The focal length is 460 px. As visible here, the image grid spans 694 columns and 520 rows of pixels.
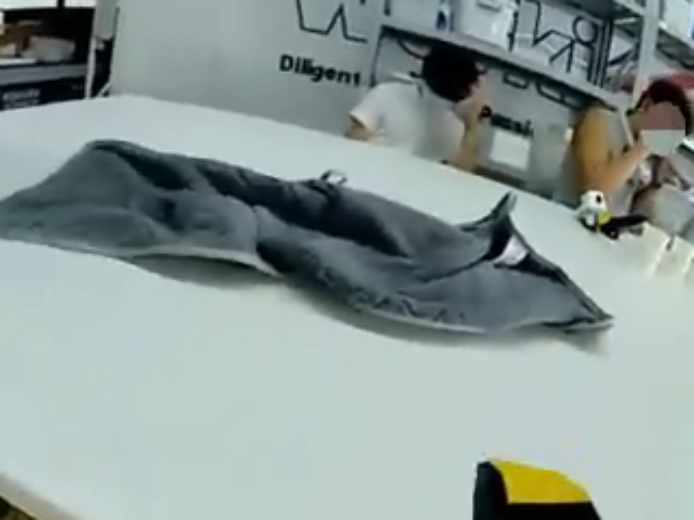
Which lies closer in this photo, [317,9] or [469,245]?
[469,245]

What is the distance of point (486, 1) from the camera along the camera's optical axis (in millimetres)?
2278

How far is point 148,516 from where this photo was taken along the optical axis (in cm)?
16.0

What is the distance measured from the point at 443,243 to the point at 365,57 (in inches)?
97.94

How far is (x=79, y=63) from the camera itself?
89.82 inches

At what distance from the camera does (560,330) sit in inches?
18.17

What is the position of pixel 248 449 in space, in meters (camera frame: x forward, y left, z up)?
(0.215, 0.046, -0.097)

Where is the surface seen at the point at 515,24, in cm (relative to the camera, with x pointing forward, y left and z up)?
(258.4, -119.6, 147.6)

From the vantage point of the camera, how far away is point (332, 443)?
0.238 meters

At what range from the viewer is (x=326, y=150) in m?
1.037

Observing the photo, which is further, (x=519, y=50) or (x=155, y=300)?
(x=519, y=50)

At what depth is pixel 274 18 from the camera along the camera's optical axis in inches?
102.25

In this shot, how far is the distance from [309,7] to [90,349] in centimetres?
285.7

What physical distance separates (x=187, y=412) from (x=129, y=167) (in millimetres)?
365

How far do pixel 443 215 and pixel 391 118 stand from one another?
1158 millimetres

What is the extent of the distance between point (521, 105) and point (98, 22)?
2.665 m

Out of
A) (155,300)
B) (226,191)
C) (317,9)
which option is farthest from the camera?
(317,9)

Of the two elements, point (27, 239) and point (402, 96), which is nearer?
point (27, 239)

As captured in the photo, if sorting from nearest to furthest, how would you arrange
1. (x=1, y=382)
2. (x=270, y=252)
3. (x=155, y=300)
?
(x=1, y=382), (x=155, y=300), (x=270, y=252)

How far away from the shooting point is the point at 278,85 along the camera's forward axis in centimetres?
274.2

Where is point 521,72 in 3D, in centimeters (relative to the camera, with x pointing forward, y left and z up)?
(260.8, -117.8, 114.3)

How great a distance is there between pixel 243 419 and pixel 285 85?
9.172ft

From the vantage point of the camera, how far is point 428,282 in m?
0.430
